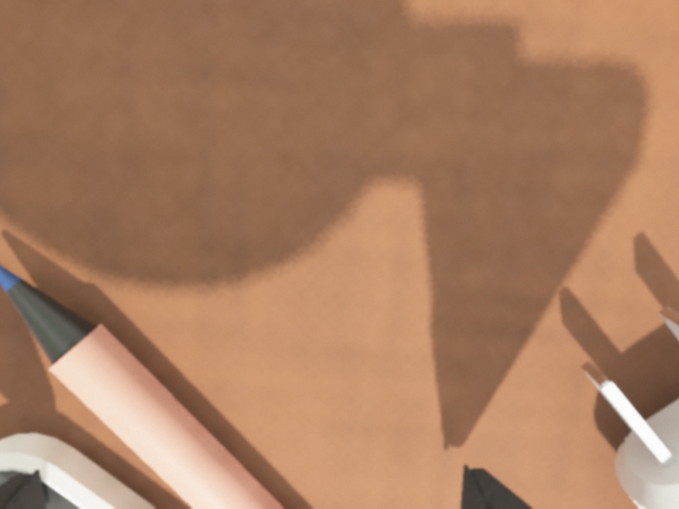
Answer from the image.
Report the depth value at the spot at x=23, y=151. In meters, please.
approximately 0.072 meters

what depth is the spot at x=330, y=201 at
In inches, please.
approximately 2.9 inches

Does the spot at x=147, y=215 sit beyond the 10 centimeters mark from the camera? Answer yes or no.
no

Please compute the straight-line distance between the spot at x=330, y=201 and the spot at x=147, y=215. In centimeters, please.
approximately 2.7 centimeters

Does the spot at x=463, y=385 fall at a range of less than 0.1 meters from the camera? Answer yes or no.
yes

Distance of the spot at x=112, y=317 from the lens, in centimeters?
approximately 7.9 centimeters

